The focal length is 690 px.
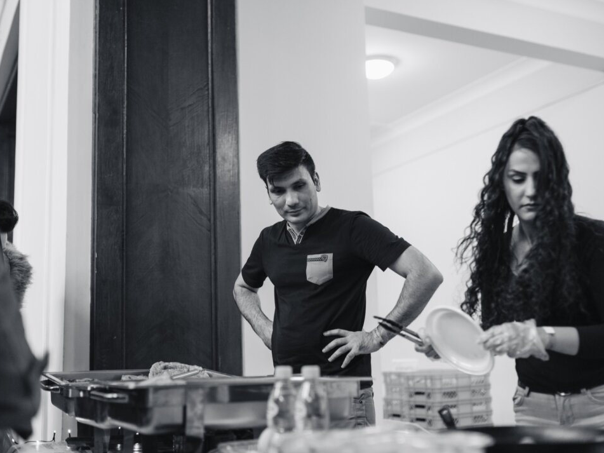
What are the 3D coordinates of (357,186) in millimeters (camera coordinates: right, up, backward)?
(233, 169, -2908)

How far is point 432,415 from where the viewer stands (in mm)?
4838

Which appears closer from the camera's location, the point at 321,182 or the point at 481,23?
the point at 321,182

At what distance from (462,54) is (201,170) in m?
3.10

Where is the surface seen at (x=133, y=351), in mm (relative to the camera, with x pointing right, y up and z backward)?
(-595, -439, -2439)

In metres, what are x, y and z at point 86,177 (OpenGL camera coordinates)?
(-0.77, 0.17, -2.46)

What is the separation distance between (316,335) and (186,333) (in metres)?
0.62

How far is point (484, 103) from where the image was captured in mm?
5752

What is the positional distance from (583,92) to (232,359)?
3521mm

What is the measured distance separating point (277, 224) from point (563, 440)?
4.85 feet

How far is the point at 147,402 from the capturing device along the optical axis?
44.3 inches

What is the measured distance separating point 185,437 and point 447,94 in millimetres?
5306

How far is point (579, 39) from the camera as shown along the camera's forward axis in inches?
172

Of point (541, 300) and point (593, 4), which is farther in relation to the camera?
point (593, 4)

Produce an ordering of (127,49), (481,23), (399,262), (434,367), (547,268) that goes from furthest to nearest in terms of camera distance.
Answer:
1. (434,367)
2. (481,23)
3. (127,49)
4. (399,262)
5. (547,268)

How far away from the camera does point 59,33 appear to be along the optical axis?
2.64m

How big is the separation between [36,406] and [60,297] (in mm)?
1556

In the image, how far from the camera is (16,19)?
12.0ft

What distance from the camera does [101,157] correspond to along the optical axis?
2456 millimetres

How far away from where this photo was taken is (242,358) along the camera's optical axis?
2.59 meters

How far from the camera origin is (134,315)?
2.46 m

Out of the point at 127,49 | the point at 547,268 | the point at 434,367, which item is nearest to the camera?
the point at 547,268

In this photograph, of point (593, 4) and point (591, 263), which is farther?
point (593, 4)
